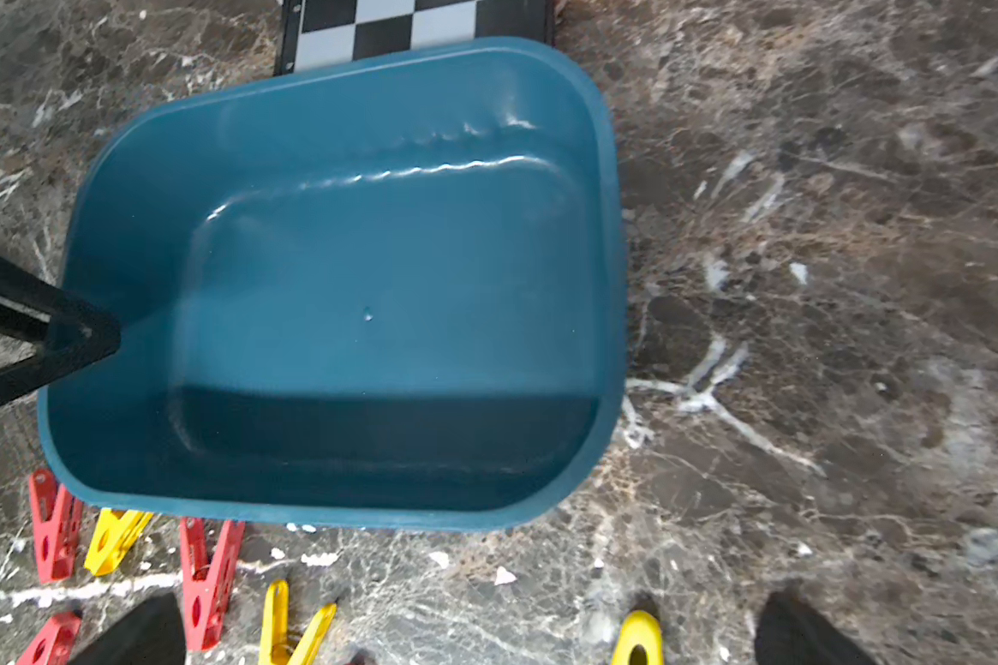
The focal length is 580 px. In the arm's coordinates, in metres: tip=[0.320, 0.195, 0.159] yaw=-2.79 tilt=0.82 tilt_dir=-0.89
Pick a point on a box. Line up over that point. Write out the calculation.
Box: at (364, 297)
Going straight down, the gripper lands at: (587, 541)
Gap right in the picture ≈ -0.101 m
Gap up in the picture ≈ 0.101 m
Picture right, in the arm's axes = (cos(yaw), sin(yaw)) = (cos(-2.79), sin(-2.79)) = (-0.939, -0.344)
Picture up, in the arm's axes = (-sin(yaw), cos(yaw)) = (0.344, -0.939)
Move = gap right × picture right + gap up × picture up = -0.101 × (-0.939, -0.344) + 0.101 × (0.344, -0.939) = (0.130, -0.060) m
Goal = tip + move = (0.320, 0.195) + (0.130, -0.060) = (0.450, 0.135) m
Distance to move = √(0.130² + (-0.060)²) = 0.143 m
Lined up before moving (within 0.02 m)? 0.143 ≥ 0.02, so no
